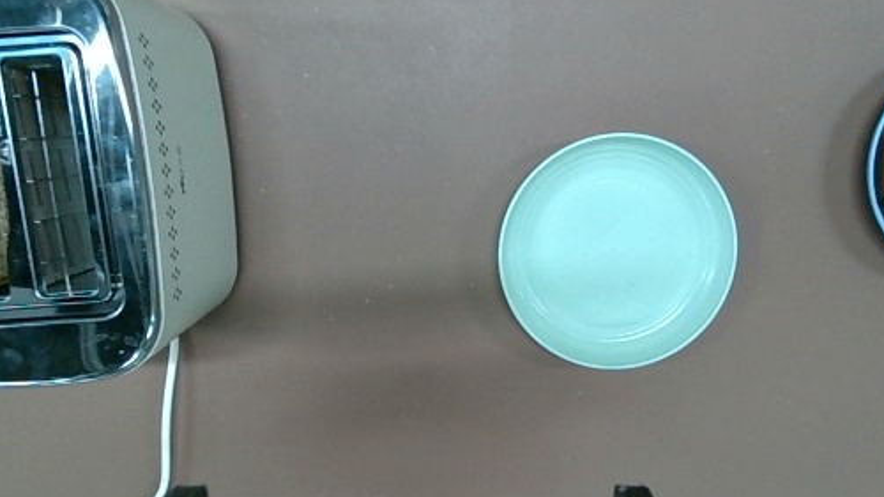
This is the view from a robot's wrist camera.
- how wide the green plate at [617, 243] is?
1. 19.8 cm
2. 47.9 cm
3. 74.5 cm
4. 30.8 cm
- 1
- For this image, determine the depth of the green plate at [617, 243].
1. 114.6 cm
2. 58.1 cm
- 2
